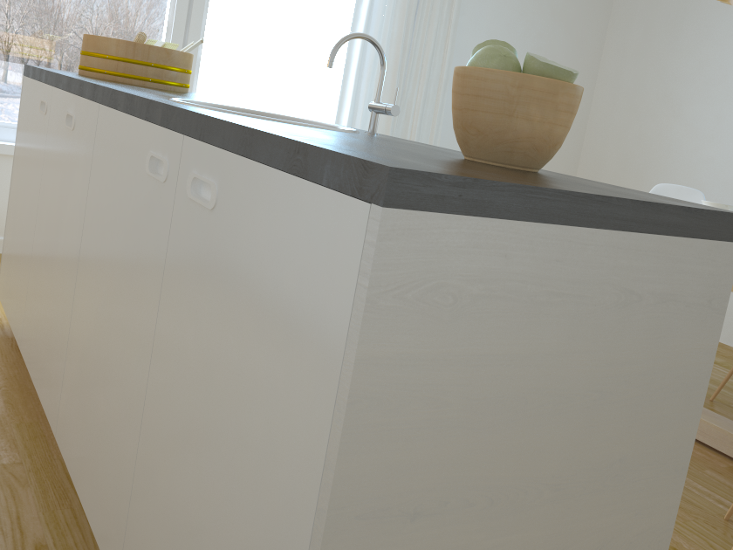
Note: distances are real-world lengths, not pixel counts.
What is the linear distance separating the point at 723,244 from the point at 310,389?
0.60m

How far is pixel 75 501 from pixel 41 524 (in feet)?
0.37

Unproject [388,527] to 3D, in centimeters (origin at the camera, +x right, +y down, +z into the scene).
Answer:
(2, 27, 86)

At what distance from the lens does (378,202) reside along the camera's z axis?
0.75 m

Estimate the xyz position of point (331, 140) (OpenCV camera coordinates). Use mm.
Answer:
(-48, -182, 1037)

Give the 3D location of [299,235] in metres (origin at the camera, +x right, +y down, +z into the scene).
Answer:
(-0.08, -0.05, 0.88)

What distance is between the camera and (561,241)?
0.88 m

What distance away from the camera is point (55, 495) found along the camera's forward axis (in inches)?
72.3

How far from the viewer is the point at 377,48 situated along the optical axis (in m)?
1.69

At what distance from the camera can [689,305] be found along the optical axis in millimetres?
1044

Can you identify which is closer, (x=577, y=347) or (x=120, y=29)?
(x=577, y=347)

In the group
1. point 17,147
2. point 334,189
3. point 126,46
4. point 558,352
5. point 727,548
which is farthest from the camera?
point 17,147

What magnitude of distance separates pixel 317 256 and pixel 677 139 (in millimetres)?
4737

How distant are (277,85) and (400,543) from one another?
383cm

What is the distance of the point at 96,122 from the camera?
1733mm

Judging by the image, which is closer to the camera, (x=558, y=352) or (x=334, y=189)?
(x=334, y=189)

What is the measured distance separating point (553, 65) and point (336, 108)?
3.62 meters

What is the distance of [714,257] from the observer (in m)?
1.05

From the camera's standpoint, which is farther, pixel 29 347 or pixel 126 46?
pixel 126 46

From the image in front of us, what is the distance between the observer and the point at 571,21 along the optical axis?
530 centimetres

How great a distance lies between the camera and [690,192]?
405cm

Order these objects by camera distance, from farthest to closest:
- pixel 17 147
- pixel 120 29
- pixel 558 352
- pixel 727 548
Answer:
1. pixel 120 29
2. pixel 17 147
3. pixel 727 548
4. pixel 558 352

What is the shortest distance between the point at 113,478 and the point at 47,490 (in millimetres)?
506
